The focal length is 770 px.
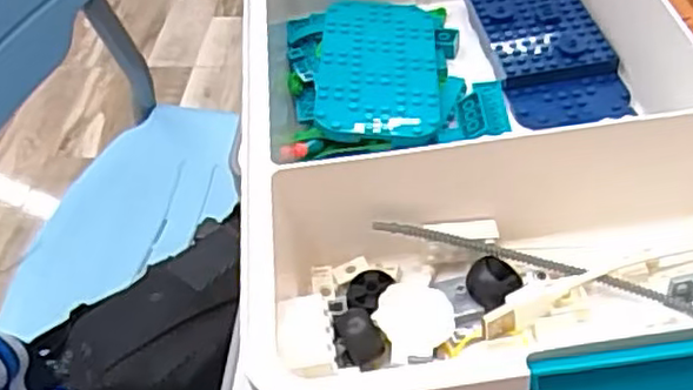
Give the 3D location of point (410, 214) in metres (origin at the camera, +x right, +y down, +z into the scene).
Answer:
(0.028, 0.008, 0.334)

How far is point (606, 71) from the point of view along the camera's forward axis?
1.363 feet

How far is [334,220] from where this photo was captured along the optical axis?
33.2cm

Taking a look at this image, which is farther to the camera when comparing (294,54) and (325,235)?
(294,54)

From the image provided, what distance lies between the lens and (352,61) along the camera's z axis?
0.423 metres

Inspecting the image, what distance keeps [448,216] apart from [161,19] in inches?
57.27

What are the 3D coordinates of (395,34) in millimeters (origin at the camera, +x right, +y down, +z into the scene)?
(29, -92, 437)

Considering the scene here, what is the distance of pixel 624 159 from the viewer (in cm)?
31.9

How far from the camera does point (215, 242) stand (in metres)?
0.695

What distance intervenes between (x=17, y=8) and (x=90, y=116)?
0.719 metres

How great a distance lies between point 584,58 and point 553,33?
0.028m

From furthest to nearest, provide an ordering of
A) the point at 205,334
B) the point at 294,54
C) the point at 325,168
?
the point at 205,334, the point at 294,54, the point at 325,168

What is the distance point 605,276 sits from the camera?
32.2 cm

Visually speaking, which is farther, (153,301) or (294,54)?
(153,301)

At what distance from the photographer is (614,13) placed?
50.4cm

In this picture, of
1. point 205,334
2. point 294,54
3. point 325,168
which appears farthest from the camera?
point 205,334

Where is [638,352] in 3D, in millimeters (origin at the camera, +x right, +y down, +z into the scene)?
(90, 48, 238)

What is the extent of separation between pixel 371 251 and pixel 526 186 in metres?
0.074

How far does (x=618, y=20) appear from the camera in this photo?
50.7 centimetres

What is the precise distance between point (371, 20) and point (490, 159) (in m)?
0.168

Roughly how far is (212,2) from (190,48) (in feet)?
0.451

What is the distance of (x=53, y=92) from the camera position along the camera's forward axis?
1488 mm
